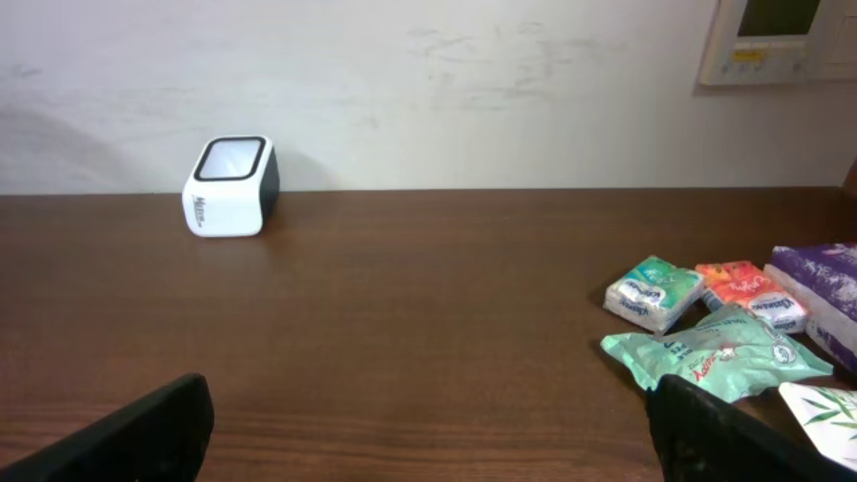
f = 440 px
What lateral offset do the fingertips have to make up to be aligned with the thin green plastic packet at (730, 355)?
[a] left by 20.7 cm
[b] right by 20.7 cm

b

How far in the gripper's pointing direction does the thin green plastic packet at (730, 355) lie beyond the fingertips?
[a] 28.0 cm
[b] 16.3 cm
[c] 9.5 cm
[d] 5.5 cm

b

